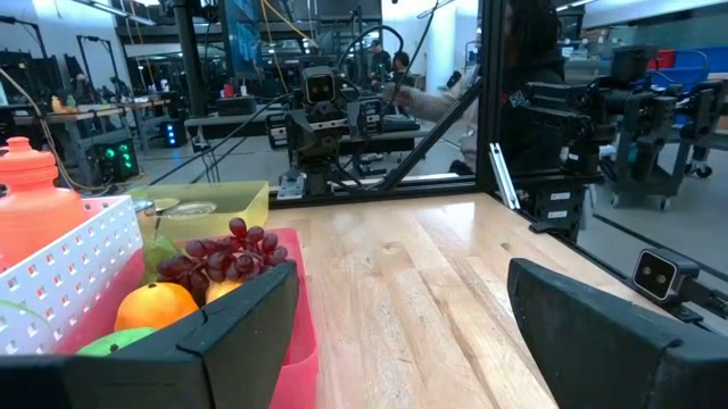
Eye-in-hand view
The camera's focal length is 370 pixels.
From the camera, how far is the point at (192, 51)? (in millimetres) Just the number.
1128

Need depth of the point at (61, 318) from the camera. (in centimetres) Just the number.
31.0

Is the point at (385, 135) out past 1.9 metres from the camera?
Nope.

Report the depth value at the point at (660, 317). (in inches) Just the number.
2.6

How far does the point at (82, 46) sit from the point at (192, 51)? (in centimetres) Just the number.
419.2

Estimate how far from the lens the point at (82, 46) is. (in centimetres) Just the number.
408.4

